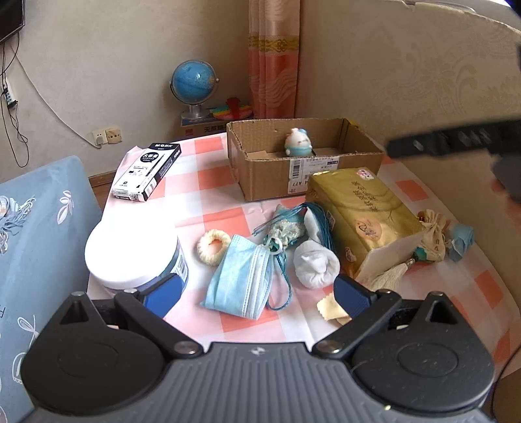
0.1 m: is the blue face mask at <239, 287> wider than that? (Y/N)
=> N.
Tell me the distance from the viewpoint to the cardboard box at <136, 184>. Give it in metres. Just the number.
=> 0.353
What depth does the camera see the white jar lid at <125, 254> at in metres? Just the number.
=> 0.195
